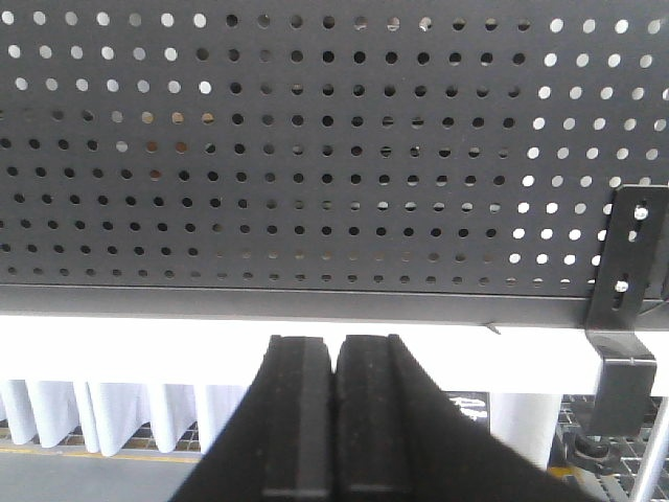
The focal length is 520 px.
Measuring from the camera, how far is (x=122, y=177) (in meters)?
0.297

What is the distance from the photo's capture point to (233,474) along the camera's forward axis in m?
0.067

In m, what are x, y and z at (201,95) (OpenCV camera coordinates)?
(-0.070, -0.075, 0.277)

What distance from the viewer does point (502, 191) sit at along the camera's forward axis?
291mm

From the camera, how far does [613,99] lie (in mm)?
270

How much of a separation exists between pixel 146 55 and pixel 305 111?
0.086 m

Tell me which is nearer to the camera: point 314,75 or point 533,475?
point 533,475

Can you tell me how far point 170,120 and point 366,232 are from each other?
126 mm

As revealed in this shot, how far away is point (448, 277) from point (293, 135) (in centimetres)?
12.7

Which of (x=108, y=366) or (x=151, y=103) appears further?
(x=108, y=366)

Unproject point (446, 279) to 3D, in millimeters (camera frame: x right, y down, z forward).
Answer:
(69, 27, 317)

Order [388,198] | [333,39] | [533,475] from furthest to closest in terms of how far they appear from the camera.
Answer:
1. [388,198]
2. [333,39]
3. [533,475]

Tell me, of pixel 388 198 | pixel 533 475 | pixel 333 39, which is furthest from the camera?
pixel 388 198

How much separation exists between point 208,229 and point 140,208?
4.0 centimetres

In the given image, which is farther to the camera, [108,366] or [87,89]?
[108,366]

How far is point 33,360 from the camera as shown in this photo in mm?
317

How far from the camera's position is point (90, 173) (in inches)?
11.67

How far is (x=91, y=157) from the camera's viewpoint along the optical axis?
29.3 cm

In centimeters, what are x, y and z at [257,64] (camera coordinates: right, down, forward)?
(-3.9, -8.9, 27.0)

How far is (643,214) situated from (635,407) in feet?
0.369

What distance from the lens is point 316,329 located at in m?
0.324

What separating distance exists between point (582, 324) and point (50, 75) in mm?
337

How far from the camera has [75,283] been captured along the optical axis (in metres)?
0.327
